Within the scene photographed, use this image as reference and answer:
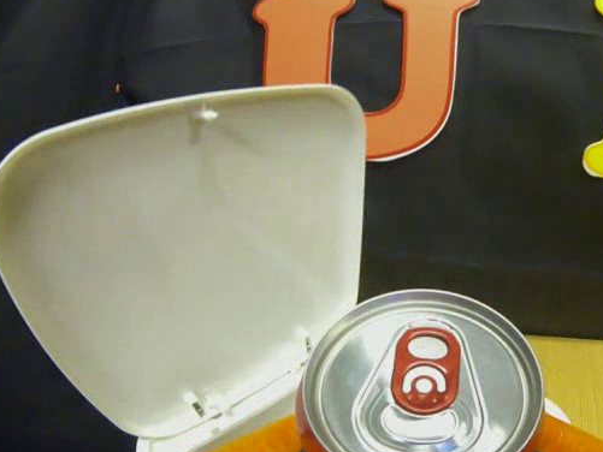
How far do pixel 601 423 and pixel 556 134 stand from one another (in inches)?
17.93

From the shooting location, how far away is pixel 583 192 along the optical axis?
0.39 m

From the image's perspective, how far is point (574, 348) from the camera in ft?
1.58

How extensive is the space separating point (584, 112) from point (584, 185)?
10.9 cm

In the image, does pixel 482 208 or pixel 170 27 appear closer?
pixel 482 208

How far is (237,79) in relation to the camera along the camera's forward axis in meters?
0.55

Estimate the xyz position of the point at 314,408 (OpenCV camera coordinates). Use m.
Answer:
(0.000, 0.055, 0.093)

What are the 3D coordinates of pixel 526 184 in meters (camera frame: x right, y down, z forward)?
(0.275, -0.064, 0.417)

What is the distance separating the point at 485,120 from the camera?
16.45 inches

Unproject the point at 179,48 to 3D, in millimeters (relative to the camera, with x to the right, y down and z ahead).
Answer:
(-229, -330, 566)

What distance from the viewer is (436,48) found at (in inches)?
16.46

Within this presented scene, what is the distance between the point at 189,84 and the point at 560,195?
58.3 centimetres

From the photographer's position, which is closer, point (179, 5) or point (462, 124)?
point (462, 124)

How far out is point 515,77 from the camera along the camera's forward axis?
38.6cm

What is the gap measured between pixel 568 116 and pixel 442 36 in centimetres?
19.7

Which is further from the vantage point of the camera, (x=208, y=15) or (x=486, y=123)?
(x=208, y=15)

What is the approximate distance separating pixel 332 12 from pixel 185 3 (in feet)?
0.93

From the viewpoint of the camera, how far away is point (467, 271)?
48.8 cm

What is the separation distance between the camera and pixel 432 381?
0.09m

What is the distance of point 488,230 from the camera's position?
1.498 feet

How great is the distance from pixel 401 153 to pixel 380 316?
406 mm
